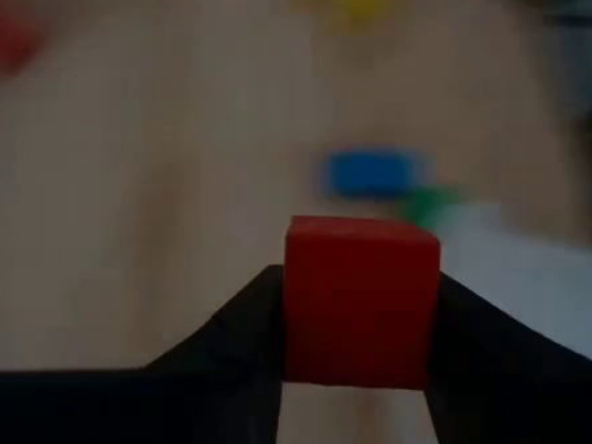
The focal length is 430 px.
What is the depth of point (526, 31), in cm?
38.9
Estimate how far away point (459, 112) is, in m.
0.341
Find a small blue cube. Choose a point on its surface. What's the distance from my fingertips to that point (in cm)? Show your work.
Where the fingertips would meet: pixel (353, 289), depth ≈ 11.0 cm
Small blue cube: pixel (377, 172), depth ≈ 29.1 cm
Forward = object depth - fingertip depth = 29.1 - 11.0 = 18.1 cm
Right of the fingertips ≈ 3.3 cm
Down from the fingertips ≈ -4.7 cm
Distance = sqrt(forward^2 + right^2 + down^2) = sqrt(18.1^2 + 3.3^2 + (-4.7)^2) = 19.0 cm
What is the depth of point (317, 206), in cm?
29.0
